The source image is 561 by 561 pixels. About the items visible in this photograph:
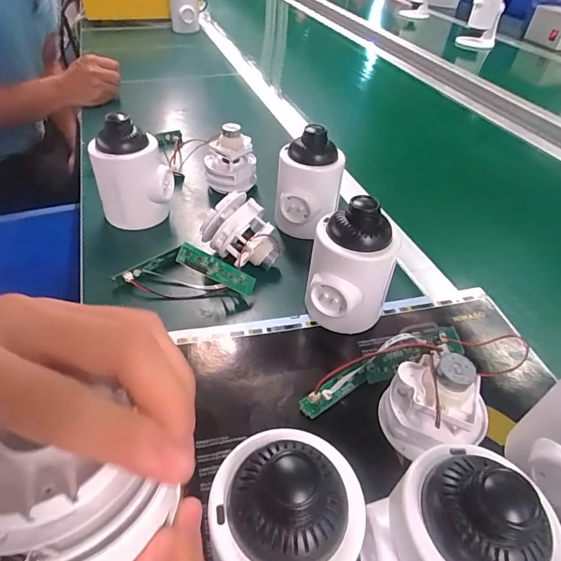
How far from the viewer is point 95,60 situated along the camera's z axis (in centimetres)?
76.0

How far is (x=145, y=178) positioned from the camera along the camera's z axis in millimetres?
463

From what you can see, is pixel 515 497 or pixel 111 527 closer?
pixel 111 527

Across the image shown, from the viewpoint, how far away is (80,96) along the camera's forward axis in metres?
0.784

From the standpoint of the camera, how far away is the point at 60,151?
1099 millimetres

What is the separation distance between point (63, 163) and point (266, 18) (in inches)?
52.53

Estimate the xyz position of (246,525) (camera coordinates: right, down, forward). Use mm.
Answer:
(-15, 106, 176)

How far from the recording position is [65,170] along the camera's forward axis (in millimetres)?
1123

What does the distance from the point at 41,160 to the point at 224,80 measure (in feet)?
1.881

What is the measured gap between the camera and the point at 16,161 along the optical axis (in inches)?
43.52

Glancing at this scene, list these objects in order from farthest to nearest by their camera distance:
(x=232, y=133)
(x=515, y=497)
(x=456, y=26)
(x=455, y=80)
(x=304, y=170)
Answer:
1. (x=456, y=26)
2. (x=455, y=80)
3. (x=232, y=133)
4. (x=304, y=170)
5. (x=515, y=497)

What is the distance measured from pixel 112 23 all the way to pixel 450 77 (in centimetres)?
104.4

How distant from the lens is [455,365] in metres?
0.264

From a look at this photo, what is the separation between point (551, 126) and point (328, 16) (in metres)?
1.017

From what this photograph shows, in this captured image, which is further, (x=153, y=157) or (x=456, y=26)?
(x=456, y=26)

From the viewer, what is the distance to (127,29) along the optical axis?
1291 mm

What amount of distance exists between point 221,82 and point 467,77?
602 millimetres

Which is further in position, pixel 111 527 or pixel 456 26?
pixel 456 26

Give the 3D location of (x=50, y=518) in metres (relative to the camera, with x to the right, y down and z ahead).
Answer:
(-0.066, 0.069, 0.118)

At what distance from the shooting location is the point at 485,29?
1173 mm

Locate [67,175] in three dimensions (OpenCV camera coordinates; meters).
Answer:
(-0.594, -0.292, 1.133)

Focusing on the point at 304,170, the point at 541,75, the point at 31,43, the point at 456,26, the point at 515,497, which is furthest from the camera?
the point at 456,26

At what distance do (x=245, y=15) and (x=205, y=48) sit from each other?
3.556 feet
